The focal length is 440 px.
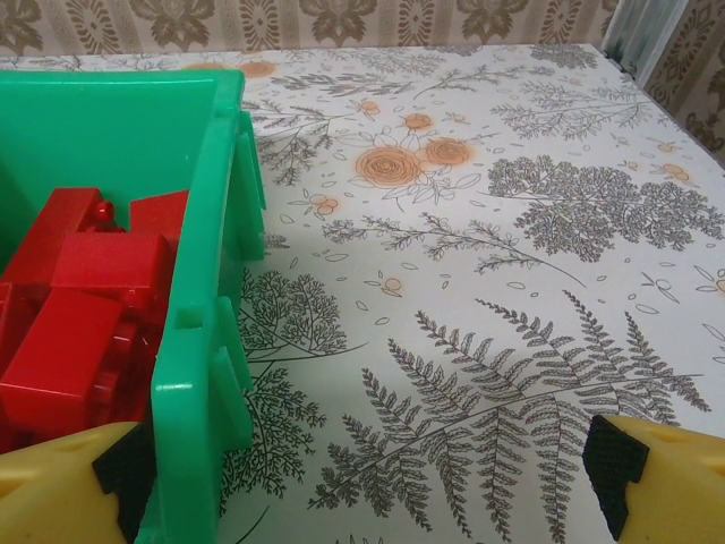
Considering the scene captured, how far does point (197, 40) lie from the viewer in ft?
1.246

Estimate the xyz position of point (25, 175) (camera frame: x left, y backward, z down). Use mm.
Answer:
(151, -193, -43)

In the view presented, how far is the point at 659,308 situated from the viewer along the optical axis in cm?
20.4

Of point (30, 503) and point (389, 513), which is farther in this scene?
point (389, 513)

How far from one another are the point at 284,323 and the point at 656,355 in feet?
0.528

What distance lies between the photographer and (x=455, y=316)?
7.81 inches

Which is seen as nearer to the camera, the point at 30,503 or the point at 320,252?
the point at 30,503

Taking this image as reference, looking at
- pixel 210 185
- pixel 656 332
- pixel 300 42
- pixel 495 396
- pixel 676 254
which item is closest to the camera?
pixel 210 185

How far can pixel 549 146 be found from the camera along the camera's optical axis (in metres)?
0.290

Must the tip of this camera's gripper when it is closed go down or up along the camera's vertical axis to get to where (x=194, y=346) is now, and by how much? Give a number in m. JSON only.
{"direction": "up", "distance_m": 0.019}

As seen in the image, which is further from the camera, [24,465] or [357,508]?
[357,508]

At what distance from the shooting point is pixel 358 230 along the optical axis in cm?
23.3

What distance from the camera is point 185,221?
0.123 m

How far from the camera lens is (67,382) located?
0.116m

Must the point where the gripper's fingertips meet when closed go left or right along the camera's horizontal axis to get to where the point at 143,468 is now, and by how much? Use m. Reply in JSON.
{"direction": "left", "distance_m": 0.047}

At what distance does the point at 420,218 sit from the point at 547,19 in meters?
0.310

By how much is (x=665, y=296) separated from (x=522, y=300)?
0.232 feet

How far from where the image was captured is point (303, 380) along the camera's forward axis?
17.6 centimetres

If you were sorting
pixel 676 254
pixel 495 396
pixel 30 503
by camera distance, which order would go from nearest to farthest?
pixel 30 503, pixel 495 396, pixel 676 254

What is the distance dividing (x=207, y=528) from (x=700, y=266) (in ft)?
0.811

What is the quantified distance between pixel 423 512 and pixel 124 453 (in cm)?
10.2

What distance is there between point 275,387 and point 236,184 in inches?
3.26

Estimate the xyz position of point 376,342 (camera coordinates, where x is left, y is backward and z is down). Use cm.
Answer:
(-0.5, -18.9, 3.0)

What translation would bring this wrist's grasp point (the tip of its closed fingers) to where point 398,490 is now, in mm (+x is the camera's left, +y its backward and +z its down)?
(-10, -57, 39)

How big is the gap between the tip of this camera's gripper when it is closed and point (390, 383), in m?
0.084

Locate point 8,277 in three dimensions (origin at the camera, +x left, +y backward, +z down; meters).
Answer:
(0.130, -0.159, 0.002)

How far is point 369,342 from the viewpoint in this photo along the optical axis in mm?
189
